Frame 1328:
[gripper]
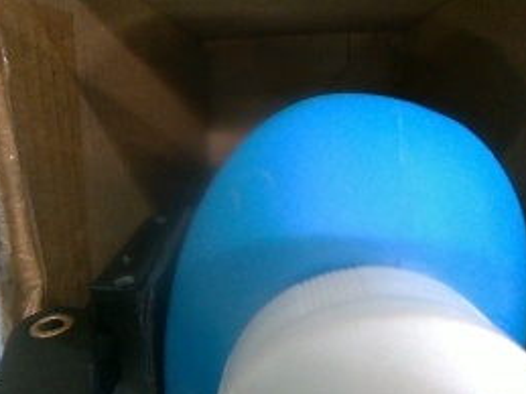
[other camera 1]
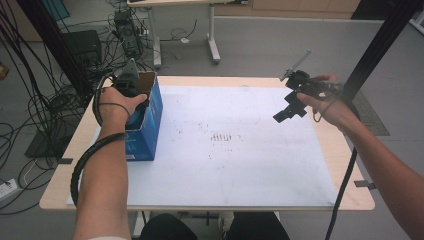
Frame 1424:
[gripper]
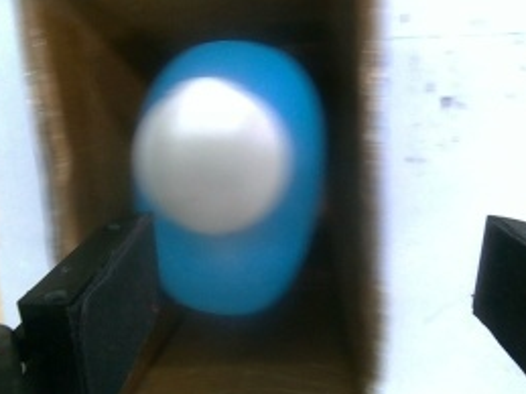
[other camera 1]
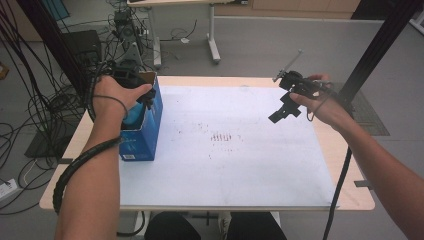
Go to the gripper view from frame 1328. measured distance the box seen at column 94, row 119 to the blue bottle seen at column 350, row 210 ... 5.8 cm
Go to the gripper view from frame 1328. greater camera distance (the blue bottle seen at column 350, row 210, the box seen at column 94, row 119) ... The box
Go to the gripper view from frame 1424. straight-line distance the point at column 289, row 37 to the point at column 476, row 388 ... 26.0 cm
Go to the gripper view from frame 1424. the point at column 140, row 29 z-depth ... 19.1 cm
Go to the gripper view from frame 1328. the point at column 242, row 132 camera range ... 22.1 cm
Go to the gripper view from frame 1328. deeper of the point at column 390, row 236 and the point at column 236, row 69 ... The point at column 236, row 69
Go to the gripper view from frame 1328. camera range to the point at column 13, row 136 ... 6.5 cm
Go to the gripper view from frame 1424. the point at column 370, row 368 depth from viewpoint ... 13.0 cm
